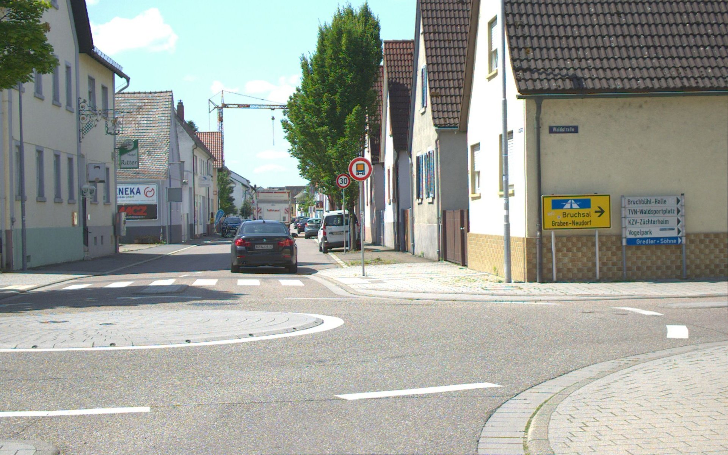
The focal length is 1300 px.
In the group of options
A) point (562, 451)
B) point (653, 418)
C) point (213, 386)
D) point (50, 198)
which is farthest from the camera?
point (50, 198)

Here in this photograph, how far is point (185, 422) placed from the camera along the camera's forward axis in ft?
30.6

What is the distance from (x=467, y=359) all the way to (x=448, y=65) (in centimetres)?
2904

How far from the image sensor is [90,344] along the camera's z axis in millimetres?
14124

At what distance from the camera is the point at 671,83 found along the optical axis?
2605 centimetres

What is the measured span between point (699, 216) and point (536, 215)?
3.29 meters

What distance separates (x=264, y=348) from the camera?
13958mm

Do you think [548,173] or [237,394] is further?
[548,173]

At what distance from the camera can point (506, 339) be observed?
1485 centimetres

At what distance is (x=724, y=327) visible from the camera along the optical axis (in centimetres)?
1631

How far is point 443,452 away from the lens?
324 inches

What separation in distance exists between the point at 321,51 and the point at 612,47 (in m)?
28.8

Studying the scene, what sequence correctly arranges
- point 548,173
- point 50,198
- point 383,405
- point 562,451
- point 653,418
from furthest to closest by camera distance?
point 50,198 > point 548,173 > point 383,405 > point 653,418 > point 562,451

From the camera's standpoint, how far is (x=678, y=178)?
2618 cm

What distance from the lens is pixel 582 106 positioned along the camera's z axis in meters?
26.1

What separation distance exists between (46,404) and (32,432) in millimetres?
1312

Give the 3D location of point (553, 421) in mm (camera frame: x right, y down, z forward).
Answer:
(1363, 1399, 9226)

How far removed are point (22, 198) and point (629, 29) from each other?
19.7 m

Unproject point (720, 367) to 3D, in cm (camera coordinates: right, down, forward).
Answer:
(327, 131, 1184)

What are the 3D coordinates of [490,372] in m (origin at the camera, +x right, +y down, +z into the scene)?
(1.19, 1.38, 12.07)

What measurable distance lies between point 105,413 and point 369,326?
6879mm

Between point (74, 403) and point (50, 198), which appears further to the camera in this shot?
point (50, 198)

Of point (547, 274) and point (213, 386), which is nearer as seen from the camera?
point (213, 386)
